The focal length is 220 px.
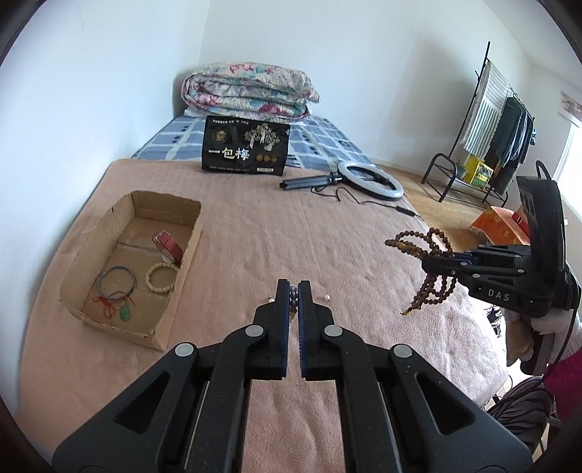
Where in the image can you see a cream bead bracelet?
[162, 277]

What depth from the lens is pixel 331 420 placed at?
203 mm

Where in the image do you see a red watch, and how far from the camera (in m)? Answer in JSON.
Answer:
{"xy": [168, 245], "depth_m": 0.293}

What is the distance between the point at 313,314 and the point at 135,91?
856 millimetres

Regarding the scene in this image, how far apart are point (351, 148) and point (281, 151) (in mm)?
632

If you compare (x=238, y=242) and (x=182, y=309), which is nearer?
(x=182, y=309)

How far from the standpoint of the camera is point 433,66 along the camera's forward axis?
1.33m

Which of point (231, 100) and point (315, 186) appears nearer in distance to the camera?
point (315, 186)

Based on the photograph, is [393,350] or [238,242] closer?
[393,350]

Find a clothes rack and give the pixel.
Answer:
(487, 135)

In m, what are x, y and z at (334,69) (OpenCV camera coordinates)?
(0.324, -1.205, 1.361)

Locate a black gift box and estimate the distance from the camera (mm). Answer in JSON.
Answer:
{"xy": [246, 149], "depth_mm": 569}

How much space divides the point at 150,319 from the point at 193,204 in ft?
0.69

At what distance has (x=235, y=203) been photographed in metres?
0.50

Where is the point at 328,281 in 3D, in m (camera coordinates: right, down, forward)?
(0.064, 0.091, 0.381)

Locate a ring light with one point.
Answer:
[371,181]

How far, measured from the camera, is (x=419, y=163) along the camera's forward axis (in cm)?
202.6

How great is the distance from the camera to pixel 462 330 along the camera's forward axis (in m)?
0.33

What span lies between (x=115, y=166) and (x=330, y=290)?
650 millimetres

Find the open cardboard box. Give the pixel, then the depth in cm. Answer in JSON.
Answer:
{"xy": [160, 338], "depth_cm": 20.8}

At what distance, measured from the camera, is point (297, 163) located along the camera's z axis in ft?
2.52

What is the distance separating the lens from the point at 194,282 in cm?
32.2

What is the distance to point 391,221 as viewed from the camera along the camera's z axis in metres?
0.58
